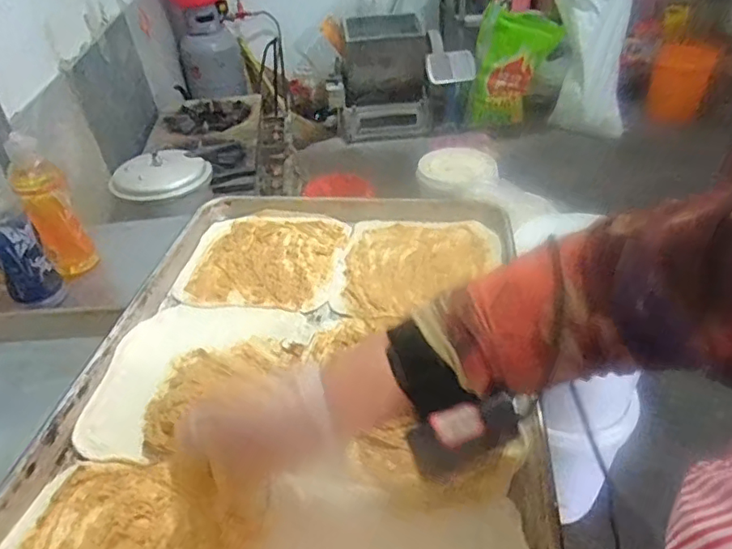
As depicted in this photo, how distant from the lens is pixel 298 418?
35.0 cm

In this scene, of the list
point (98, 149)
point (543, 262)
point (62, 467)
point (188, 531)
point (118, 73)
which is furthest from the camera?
point (118, 73)

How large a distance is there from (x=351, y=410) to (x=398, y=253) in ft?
1.12

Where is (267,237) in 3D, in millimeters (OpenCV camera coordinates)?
(-123, -46, 704)

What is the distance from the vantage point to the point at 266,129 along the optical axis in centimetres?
248.8

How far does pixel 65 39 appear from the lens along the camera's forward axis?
1810 mm

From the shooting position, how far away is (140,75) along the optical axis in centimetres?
231.6

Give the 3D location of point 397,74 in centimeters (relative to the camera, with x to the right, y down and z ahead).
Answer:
(16.2, -100.1, 277.8)

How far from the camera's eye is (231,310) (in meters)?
0.60

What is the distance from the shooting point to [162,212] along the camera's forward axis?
1590 millimetres

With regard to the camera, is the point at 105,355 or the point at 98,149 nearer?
the point at 105,355

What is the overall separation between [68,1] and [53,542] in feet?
6.54

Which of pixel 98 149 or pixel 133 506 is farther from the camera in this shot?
pixel 98 149

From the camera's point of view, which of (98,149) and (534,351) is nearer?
(534,351)

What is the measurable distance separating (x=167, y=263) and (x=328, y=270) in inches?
7.32

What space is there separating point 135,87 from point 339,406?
7.375ft

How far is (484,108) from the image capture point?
2.75 m

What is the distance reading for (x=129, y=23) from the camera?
2.35m

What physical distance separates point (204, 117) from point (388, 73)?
3.081 ft

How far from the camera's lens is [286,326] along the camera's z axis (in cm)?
57.8

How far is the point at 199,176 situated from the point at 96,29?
0.87m

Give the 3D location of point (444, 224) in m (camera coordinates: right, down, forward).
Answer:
(0.103, -0.065, 0.715)

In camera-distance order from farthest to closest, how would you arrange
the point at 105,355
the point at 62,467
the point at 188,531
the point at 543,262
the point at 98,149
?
the point at 98,149, the point at 105,355, the point at 62,467, the point at 188,531, the point at 543,262
